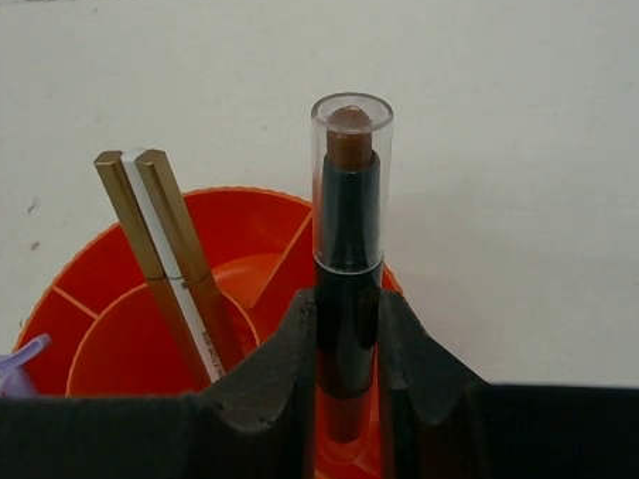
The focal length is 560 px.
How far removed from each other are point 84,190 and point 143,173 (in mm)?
227

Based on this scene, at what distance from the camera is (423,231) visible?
0.940ft

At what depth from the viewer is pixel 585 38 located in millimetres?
305

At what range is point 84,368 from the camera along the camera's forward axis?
180 mm

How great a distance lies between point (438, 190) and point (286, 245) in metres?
0.12

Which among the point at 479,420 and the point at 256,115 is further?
the point at 256,115

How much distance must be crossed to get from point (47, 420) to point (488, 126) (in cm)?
29.5

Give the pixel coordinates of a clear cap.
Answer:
(348,204)

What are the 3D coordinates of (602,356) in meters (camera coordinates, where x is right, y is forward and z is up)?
(0.129, 0.246, -0.054)

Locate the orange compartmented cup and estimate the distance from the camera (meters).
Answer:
(248, 201), 0.209 meters

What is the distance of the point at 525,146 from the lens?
0.953ft

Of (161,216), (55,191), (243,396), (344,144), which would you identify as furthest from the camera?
(55,191)

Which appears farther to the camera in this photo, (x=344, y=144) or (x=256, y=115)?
(x=256, y=115)

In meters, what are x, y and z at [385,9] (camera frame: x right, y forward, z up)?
(0.042, 0.343, 0.145)

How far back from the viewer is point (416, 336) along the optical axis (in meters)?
0.11

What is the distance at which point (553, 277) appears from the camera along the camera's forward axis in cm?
26.3

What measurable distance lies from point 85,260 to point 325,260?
0.417 ft

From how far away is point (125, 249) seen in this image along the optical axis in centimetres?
22.0

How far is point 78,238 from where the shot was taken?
1.087 feet
